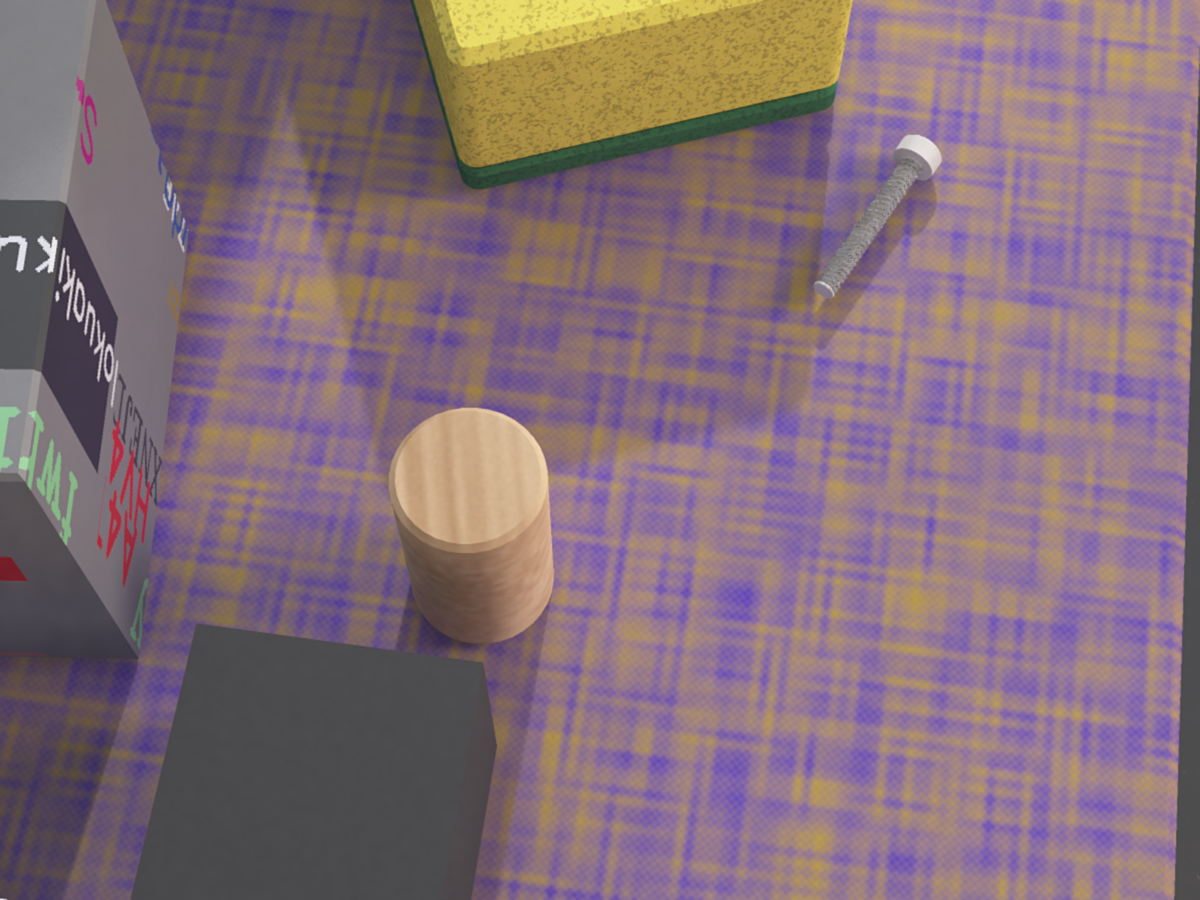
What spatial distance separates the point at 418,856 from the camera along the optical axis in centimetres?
25.8

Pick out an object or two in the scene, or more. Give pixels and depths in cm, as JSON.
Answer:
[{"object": "cylinder", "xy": [474, 523], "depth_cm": 27.7}]

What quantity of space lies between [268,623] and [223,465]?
0.093ft

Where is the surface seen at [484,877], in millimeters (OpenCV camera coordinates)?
(-17, 63, 296)

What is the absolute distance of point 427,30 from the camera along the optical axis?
1.112 feet

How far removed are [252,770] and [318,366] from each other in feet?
0.289

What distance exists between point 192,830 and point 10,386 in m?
0.061

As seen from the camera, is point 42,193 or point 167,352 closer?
point 42,193

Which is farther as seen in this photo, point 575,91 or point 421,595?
point 575,91

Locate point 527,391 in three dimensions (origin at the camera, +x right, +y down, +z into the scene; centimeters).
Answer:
(-1.2, -1.0, 33.0)

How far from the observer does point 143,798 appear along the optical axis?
0.989 ft

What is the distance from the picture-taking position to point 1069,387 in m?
0.330

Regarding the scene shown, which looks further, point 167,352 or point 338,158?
point 338,158

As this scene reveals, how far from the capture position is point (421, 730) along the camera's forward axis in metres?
0.265

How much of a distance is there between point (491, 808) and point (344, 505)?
5.5cm

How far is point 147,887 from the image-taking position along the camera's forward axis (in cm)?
25.7

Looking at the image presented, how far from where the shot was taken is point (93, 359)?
0.280 m

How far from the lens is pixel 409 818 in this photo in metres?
0.260
